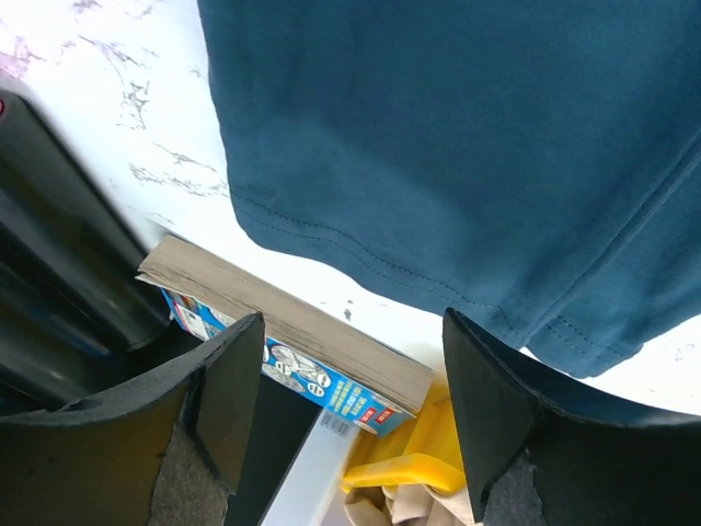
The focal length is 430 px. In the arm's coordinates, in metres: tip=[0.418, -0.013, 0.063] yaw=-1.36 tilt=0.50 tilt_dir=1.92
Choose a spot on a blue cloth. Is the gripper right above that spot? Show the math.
Blue cloth: pixel (487, 159)
Going straight down, the gripper lands at: (399, 242)
Offset right in the image ≈ 0.022 m
Offset up in the image ≈ 0.047 m
Image right, in the arm's axes = (cos(yaw), sin(yaw)) = (cos(-1.36), sin(-1.36)) = (0.209, -0.978)
Image up, in the arm's axes = (-sin(yaw), cos(yaw)) = (0.978, 0.209)
Move = offset right × image right + offset up × image up = 0.022 × (0.209, -0.978) + 0.047 × (0.978, 0.209) = (0.051, -0.012) m
Goal = tip + move = (0.418, -0.013) + (0.051, -0.012) = (0.469, -0.025) m
Distance to move = √(0.051² + (-0.012)²) = 0.052 m
Lined up (within 0.02 m)? 0.052 ≥ 0.02, so no
